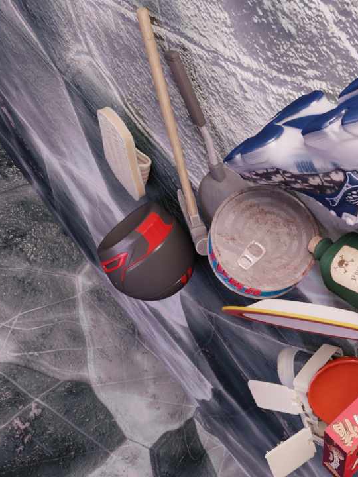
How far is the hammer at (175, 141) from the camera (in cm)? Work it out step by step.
Opposite edges: (137, 7), (203, 255)
Physical size across the view ≈ 34.8 cm
Apparent size = √((203 - 137)² + (255 - 7)²) = 257 px
Focal length ≈ 610 px
Distance from the camera = focal length · physical size / apparent size = 610 · 34.8 / 257 = 82.6 cm
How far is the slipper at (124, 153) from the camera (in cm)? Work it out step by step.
Opposite edges: (97, 110), (147, 180)
Physical size across the view ≈ 15.4 cm
Apparent size = √((147 - 97)² + (180 - 110)²) = 86 px
Distance from the camera = focal length · physical size / apparent size = 610 · 15.4 / 86 = 109.2 cm
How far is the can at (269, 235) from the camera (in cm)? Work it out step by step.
Opposite edges: (263, 186), (263, 299)
Physical size across the view ≈ 13.6 cm
Apparent size = 299 - 186 = 113 px
Distance from the camera = focal length · physical size / apparent size = 610 · 13.6 / 113 = 73.4 cm
